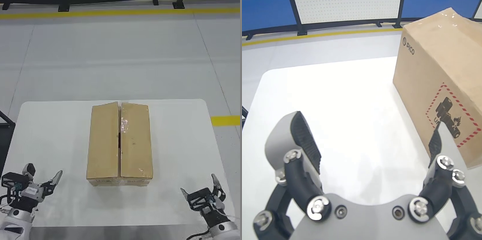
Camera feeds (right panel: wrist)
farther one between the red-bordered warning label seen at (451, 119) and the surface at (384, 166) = surface at (384, 166)
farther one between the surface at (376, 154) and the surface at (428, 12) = surface at (428, 12)
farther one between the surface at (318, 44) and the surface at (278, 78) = surface at (318, 44)
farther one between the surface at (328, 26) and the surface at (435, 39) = surface at (328, 26)
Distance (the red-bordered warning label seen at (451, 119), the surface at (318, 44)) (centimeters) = 200.8
